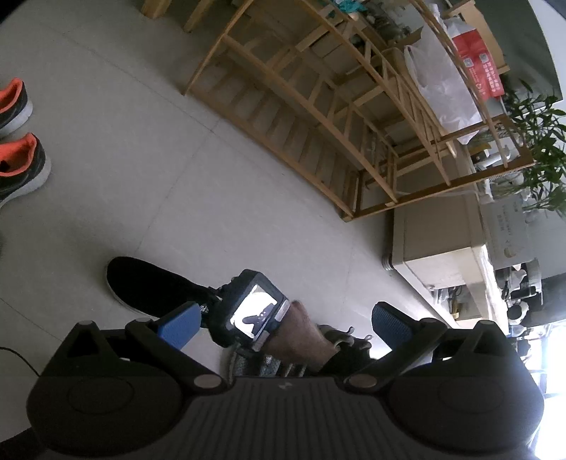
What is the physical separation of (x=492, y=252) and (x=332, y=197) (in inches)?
25.06

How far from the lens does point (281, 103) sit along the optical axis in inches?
32.32

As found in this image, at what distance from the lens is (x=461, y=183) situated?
60.8 centimetres

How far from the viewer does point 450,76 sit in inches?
22.55

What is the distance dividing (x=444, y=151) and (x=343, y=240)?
539 millimetres

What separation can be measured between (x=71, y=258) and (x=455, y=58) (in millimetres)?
873

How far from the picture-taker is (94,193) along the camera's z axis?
0.434 metres

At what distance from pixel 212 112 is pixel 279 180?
0.938 ft

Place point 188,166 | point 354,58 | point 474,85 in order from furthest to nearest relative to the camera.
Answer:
point 354,58, point 188,166, point 474,85

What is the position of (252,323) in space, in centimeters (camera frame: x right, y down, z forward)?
(-4.1, 10.5, 32.6)

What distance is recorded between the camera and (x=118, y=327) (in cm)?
41.4

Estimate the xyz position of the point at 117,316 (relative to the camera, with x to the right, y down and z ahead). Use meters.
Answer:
(-0.319, 0.143, 0.418)

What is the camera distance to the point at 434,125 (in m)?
0.722

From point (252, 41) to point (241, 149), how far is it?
30.9 cm

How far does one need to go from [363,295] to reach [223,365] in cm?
58.5

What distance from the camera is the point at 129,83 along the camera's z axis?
1.680 ft

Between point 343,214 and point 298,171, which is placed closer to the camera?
point 298,171

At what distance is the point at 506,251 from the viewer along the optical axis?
0.703 m

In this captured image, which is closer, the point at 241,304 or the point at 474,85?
the point at 241,304

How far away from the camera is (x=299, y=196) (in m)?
0.820

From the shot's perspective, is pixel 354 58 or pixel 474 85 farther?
pixel 354 58

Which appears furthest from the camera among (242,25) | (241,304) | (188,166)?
(242,25)

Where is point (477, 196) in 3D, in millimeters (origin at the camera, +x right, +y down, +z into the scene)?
(742, -171, 814)
